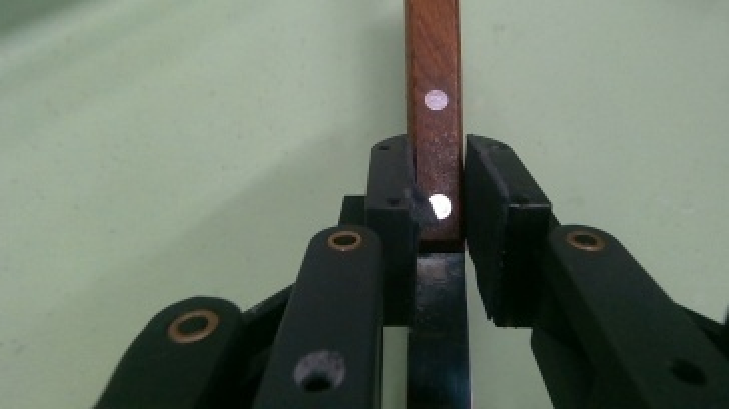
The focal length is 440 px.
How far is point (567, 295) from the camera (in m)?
0.063
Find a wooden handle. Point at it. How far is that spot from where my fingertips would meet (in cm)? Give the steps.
Where the fingertips would meet: at (431, 176), depth ≈ 11.2 cm
Wooden handle: at (431, 13), depth ≈ 10.4 cm
Ahead = object depth − fingertip depth = 10.4 − 11.2 = -0.8 cm
Right of the fingertips ≈ -0.1 cm
Down from the fingertips ≈ -3.9 cm
Straight-line distance = √(ahead² + right² + down²) = √((-0.8)² + (-0.1)² + (-3.9)²) = 4.0 cm
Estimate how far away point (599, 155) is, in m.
0.156
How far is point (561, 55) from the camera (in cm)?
17.2
